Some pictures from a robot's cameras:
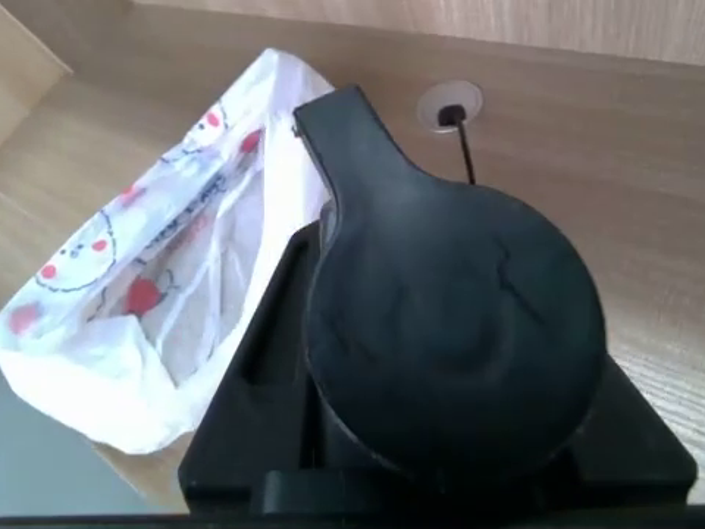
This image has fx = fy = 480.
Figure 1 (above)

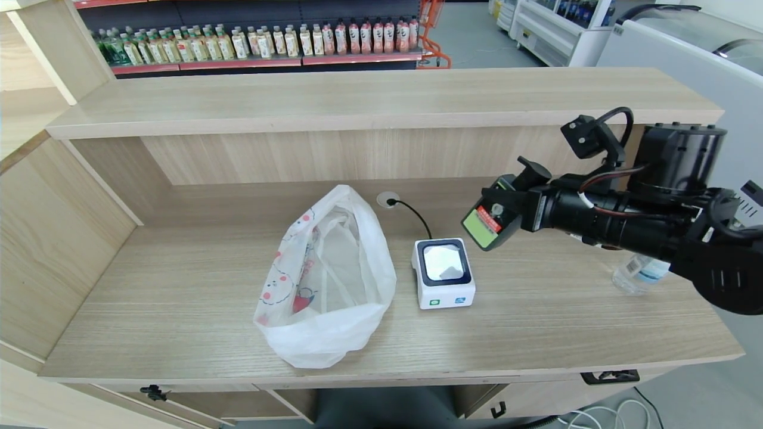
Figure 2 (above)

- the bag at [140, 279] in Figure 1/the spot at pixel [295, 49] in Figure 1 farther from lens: The spot at pixel [295, 49] in Figure 1.
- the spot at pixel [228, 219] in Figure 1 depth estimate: 439 mm.
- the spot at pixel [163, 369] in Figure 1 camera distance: 387 mm.
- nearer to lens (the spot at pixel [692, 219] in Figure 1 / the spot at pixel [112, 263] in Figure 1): The spot at pixel [692, 219] in Figure 1.
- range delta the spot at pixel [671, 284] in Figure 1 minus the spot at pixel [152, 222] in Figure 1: -132 mm.
